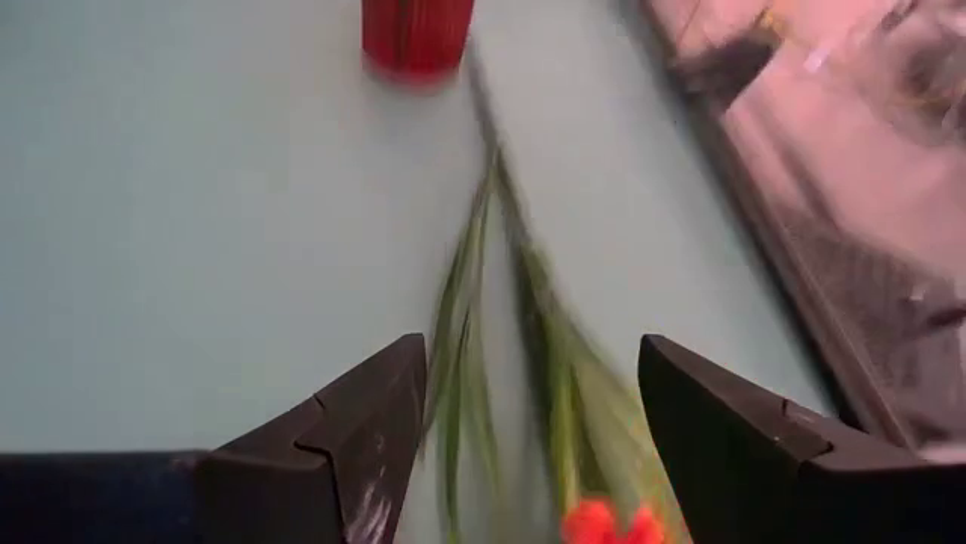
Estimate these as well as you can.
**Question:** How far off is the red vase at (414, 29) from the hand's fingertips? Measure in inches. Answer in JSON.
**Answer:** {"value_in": 7.3}

